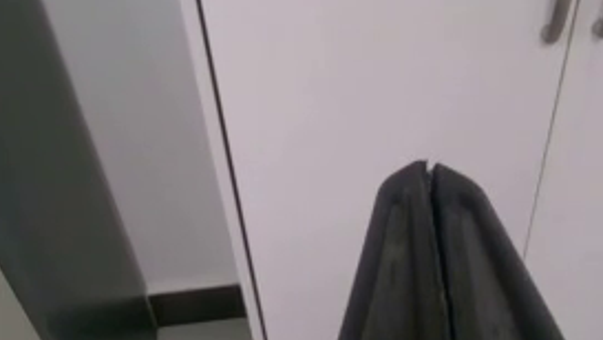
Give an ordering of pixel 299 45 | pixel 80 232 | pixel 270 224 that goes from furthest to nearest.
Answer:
pixel 80 232 → pixel 270 224 → pixel 299 45

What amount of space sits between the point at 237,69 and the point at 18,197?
0.26m

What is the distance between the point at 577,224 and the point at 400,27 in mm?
272

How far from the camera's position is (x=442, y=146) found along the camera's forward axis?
545 mm

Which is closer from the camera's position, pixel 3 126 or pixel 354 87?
pixel 354 87

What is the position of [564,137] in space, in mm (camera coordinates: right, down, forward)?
(203, -25, 553)

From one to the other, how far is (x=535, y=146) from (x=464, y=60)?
0.11 m

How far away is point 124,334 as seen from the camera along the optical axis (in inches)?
35.65

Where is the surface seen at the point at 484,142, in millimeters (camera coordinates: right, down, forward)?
(139, -21, 549)

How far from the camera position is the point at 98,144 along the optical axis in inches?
34.33

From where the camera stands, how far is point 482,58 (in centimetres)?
49.4

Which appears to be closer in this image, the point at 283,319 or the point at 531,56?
the point at 531,56

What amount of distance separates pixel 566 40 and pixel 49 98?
19.22 inches

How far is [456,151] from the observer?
549 mm

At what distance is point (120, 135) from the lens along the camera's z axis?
2.840ft

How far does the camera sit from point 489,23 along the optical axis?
1.560 feet

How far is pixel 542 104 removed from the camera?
20.86 inches

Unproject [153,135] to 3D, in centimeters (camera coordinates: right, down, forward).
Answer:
(-16.9, -3.8, 86.9)

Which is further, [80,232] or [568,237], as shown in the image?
[80,232]

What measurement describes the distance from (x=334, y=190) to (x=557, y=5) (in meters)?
0.21

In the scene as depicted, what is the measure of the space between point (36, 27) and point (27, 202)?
180 mm

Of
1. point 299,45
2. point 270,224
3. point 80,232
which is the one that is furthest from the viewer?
point 80,232

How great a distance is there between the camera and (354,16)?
462 mm
